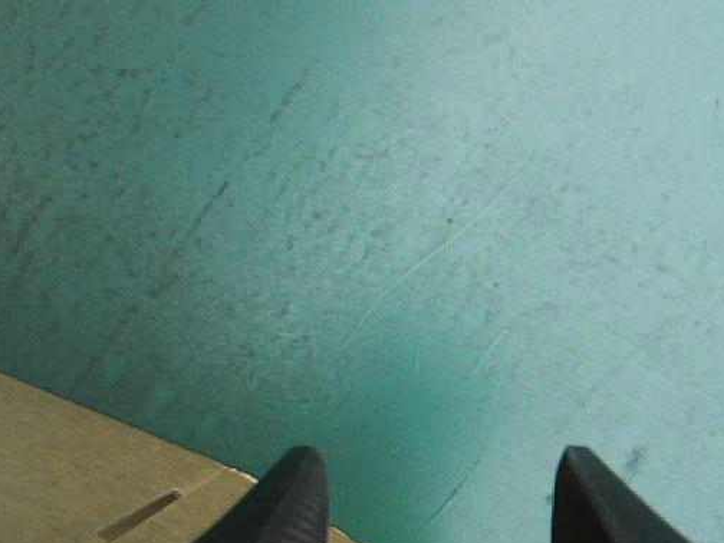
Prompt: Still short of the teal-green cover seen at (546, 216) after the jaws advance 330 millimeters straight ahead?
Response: No

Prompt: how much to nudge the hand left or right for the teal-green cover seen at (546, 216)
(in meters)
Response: Right by 0.045 meters

